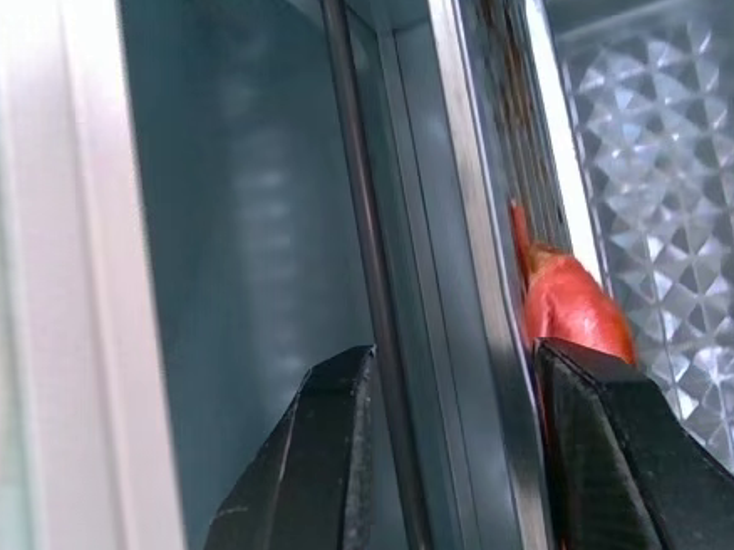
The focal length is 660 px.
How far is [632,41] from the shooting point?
0.880 ft

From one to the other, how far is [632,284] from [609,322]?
18.1cm

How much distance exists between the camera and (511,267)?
102mm

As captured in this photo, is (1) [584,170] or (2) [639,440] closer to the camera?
(2) [639,440]

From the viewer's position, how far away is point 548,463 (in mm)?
86

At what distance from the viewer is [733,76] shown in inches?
10.29

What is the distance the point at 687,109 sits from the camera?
0.865 feet

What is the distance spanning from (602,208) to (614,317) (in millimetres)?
174

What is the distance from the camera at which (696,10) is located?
10.41 inches

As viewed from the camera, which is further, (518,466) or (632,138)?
(632,138)

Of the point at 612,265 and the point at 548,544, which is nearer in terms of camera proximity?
the point at 548,544

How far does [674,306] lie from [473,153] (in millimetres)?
200

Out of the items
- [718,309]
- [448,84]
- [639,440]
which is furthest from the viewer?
[718,309]

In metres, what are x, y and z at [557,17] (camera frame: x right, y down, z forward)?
(0.076, -0.102, 0.265)

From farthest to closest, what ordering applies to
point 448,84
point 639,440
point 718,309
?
point 718,309 → point 448,84 → point 639,440

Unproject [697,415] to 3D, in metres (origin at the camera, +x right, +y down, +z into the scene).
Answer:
(0.129, 0.055, 0.251)

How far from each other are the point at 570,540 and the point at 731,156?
0.744 feet

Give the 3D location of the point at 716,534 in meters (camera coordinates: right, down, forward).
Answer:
(0.032, 0.023, 0.057)

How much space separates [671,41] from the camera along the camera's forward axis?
26.7cm

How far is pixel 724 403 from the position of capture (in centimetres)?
24.8

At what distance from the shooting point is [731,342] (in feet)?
0.822

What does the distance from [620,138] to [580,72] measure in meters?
0.031

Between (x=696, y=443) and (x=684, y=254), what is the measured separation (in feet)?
0.697
